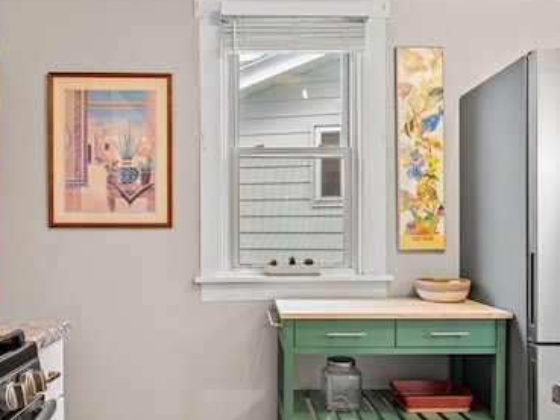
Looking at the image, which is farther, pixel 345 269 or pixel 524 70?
pixel 345 269

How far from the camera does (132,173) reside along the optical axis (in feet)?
9.53

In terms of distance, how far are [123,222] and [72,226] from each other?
26 cm

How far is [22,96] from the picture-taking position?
288 centimetres

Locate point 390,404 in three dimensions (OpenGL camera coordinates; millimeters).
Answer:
(499, -879, -2642)

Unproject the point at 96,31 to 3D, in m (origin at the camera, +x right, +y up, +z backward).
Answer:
(-0.91, 0.89, -2.93)

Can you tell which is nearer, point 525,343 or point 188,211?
point 525,343

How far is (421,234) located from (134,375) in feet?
5.25

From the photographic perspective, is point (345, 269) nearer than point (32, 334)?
No

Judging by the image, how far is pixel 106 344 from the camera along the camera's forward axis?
2.86 m

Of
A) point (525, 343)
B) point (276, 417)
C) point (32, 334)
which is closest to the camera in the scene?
point (32, 334)

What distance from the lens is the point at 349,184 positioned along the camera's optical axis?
3051 mm

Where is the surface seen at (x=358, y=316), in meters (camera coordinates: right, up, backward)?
(0.32, -0.43, -2.39)

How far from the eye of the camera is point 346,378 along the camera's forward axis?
2576mm

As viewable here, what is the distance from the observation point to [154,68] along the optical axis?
9.66 ft

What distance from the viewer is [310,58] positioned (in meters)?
3.10

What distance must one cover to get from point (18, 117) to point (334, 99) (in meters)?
1.59

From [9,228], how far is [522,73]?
95.1 inches

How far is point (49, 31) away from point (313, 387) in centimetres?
221

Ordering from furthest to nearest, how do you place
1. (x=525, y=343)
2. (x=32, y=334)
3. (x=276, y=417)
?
(x=276, y=417)
(x=525, y=343)
(x=32, y=334)

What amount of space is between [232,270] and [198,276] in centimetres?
19

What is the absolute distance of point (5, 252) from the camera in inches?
112

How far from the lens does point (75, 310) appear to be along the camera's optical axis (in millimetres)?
2860
